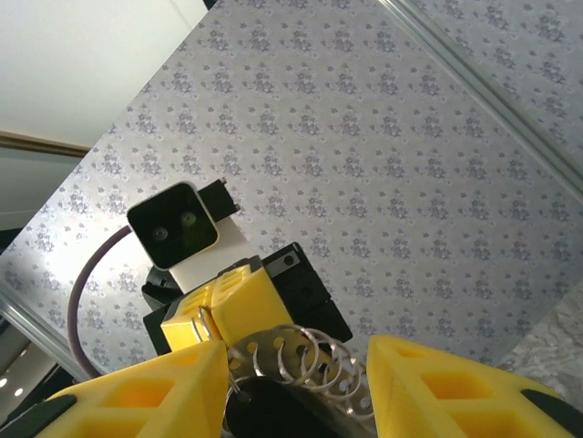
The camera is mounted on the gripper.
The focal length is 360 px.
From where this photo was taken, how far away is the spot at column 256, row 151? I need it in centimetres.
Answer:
The depth is 76.2 cm.
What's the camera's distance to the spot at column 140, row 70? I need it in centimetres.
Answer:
Its depth is about 249.0 cm.
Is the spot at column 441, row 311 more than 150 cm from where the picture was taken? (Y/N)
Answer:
N
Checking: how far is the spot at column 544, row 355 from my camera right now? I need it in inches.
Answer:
25.5 in or so.
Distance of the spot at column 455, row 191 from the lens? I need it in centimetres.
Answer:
The depth is 75.9 cm.
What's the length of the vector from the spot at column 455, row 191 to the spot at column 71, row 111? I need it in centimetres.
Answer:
~248.5 cm
